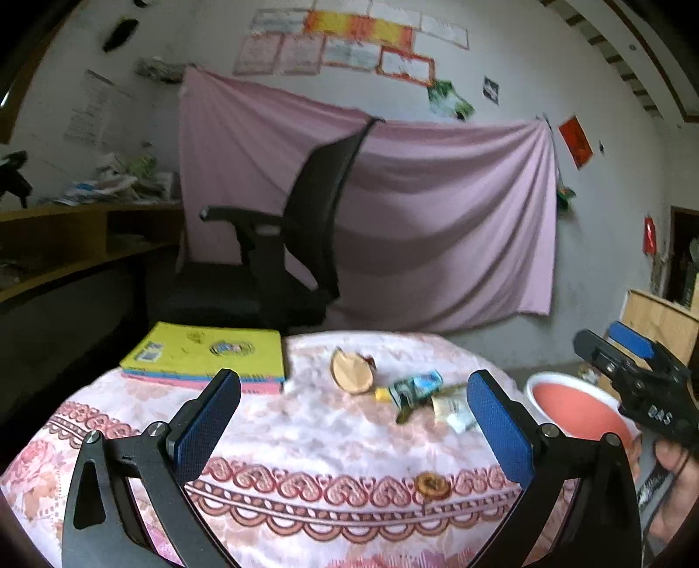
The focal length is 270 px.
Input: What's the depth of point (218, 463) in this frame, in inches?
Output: 6.2 inches
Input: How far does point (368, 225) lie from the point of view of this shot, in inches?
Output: 41.5 inches
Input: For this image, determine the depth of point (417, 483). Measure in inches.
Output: 6.6 inches
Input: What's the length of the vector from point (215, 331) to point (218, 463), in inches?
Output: 9.8 inches
